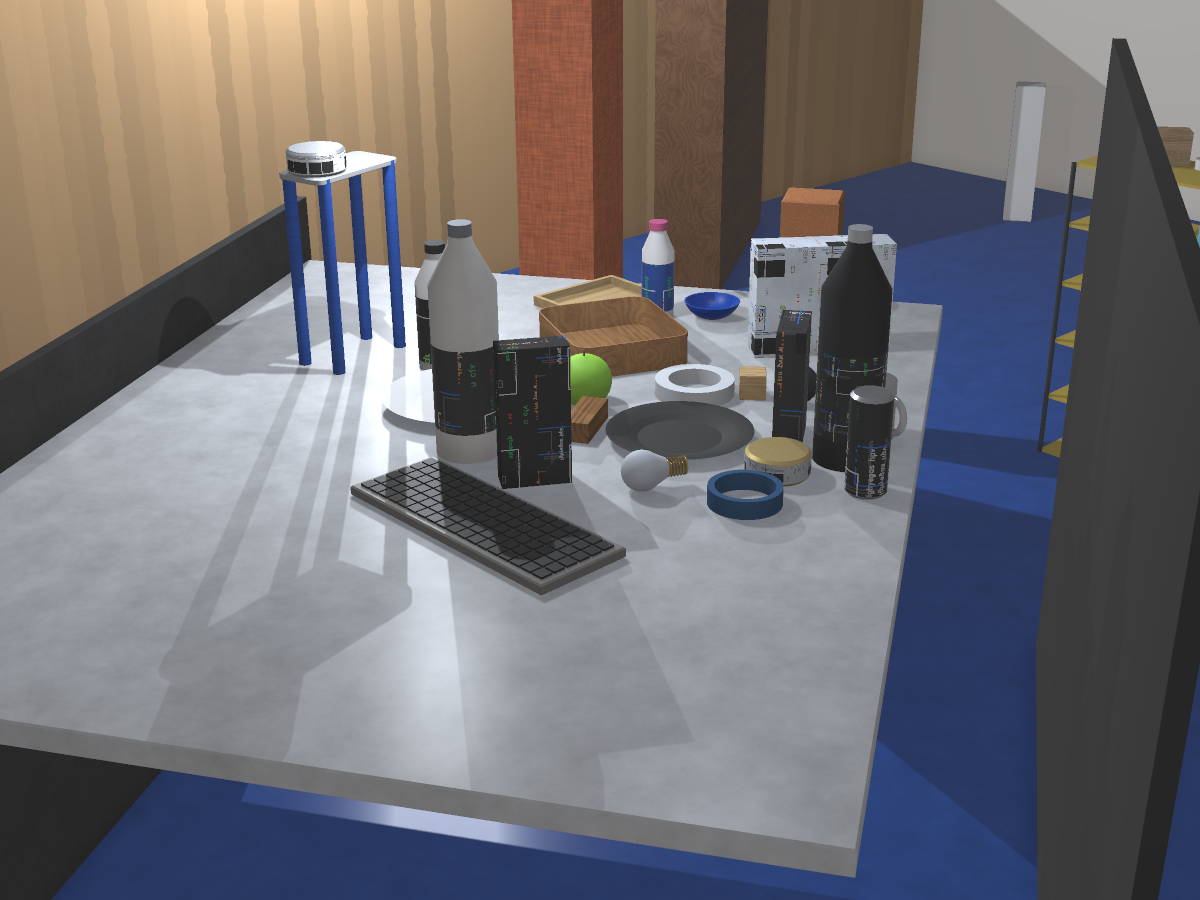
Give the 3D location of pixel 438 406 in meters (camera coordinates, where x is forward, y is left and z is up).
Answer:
(1.993, 0.209, 0.056)

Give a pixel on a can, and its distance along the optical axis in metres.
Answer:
[780, 459], 1.928 metres

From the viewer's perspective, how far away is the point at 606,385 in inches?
84.88

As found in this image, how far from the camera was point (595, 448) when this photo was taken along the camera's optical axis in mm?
2049

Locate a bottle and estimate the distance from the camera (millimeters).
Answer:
(463,349), 1942 millimeters

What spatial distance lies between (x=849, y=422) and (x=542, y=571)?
442 mm

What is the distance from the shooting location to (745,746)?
4.677 ft

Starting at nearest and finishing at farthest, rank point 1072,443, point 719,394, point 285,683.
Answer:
1. point 285,683
2. point 719,394
3. point 1072,443

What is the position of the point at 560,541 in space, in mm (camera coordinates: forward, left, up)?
(1768, 45, -105)

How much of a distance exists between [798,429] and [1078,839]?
62.2 cm

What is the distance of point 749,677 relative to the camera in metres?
1.533

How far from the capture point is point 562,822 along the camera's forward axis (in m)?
1.353

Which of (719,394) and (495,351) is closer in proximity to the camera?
(495,351)

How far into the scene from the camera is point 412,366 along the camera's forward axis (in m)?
2.334

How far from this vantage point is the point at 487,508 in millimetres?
1847

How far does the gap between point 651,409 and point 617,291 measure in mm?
555

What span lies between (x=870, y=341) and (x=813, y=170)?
13.306 ft

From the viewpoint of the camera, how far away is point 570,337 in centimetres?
243.8

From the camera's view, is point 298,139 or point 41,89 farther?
point 298,139
